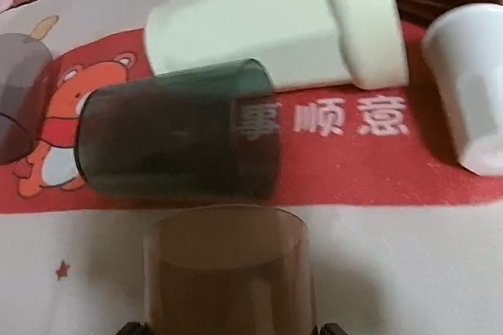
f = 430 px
If the picture loses rows of pixels from its top, does the brown cup at (230, 319) outlast the white tumbler?

yes

If motion from the white tumbler's position to the dark green cup at (179, 136)'s position continued one more equal step, would it end up to the right or left of the dark green cup at (179, 136)?

left

Suppose a caption reads 'the white tumbler appears on the right side of the dark green cup at (179, 136)'. Is the caption in error?

no

